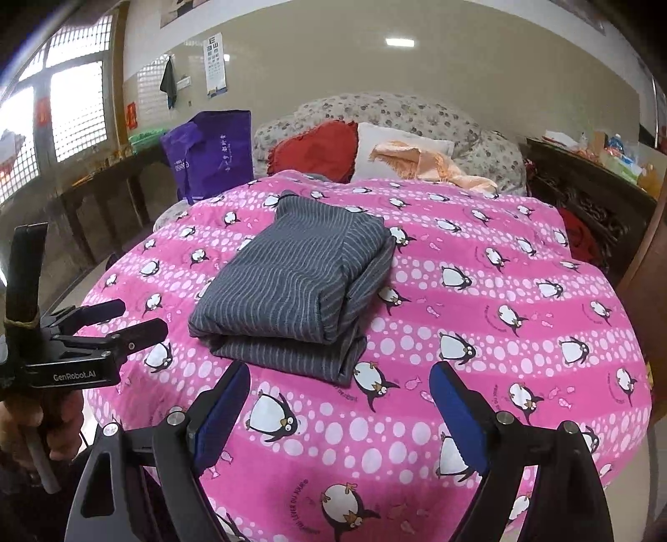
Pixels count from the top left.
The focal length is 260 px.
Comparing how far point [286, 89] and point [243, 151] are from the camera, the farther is point [286, 89].
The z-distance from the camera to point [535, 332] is 29.6 centimetres.
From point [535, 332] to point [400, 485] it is 29.1 centimetres.
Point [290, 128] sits 107.3 centimetres from the camera.
